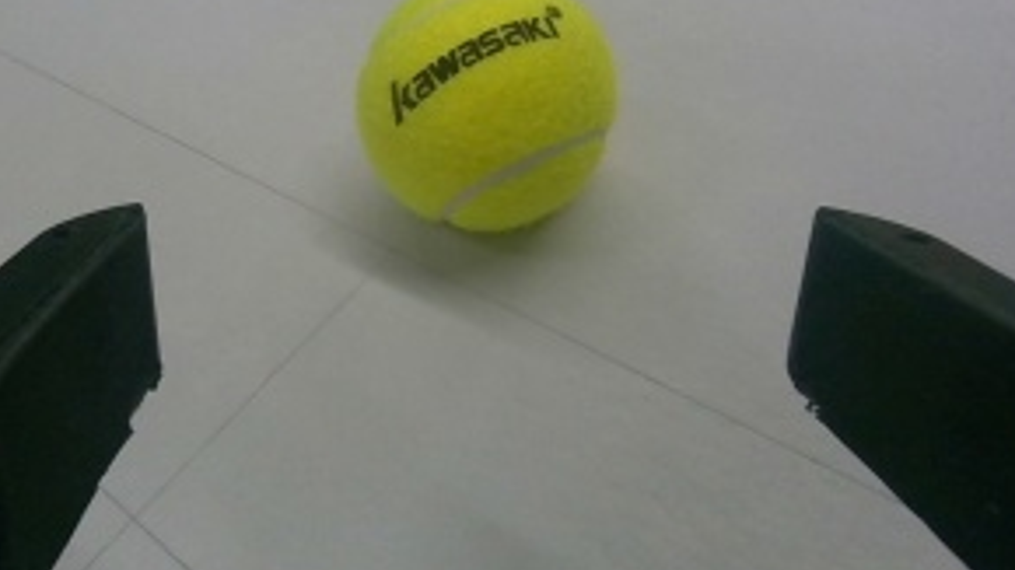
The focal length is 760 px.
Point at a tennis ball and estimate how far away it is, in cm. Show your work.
Position in the image: (488, 92)
Opposite edges: (358, 99), (614, 99)
Size in the image = 614 - 358 = 256 px
Real size: about 6.1 cm
Depth = focal length * real size / size in the image = 760 * 6.1 / 256 = 18.1 cm
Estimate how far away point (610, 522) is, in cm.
15.3
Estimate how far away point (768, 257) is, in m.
0.195
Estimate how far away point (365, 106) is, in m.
0.187
